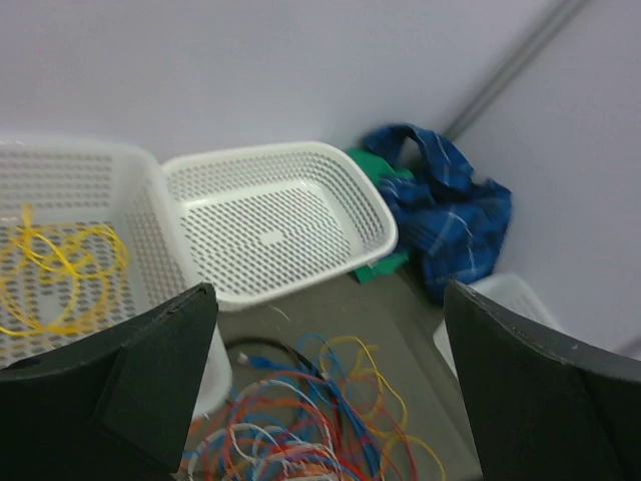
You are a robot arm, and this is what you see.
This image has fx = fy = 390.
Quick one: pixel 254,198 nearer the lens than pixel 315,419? No
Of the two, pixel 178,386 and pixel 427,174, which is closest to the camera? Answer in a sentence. Depth-wise, of pixel 178,386 and pixel 427,174, the nearer is pixel 178,386.
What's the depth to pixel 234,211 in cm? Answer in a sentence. Judging by eye, pixel 234,211 is 63.8 centimeters from the camera.
